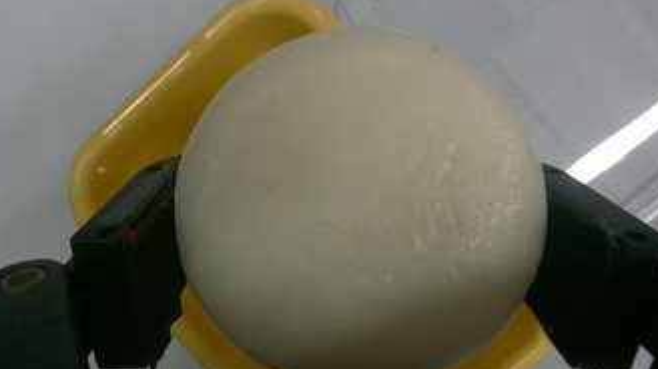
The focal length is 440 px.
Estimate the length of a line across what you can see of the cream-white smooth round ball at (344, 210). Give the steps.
Real size ~ 6.2 cm
Opposite edges: (177, 210), (544, 210)
Size in pixels = 544 - 177 = 367 px
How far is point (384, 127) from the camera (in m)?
0.068
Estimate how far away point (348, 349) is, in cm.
6.6
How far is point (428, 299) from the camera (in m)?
0.066
